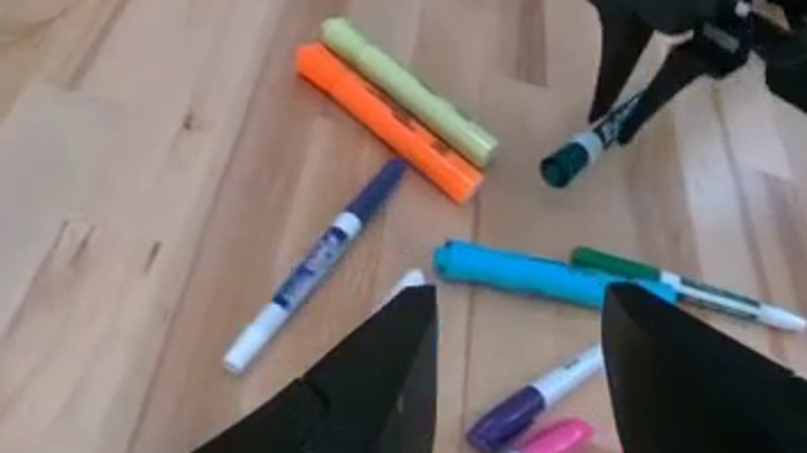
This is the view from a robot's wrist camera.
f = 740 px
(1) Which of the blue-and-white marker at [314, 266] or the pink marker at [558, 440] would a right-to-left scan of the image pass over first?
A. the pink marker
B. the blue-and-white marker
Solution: A
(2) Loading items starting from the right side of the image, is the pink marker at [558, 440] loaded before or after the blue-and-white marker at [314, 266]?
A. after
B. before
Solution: B
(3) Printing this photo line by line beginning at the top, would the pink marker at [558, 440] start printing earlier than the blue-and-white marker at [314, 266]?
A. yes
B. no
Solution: B
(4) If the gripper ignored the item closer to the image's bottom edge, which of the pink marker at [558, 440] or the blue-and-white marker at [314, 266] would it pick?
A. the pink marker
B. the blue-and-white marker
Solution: B
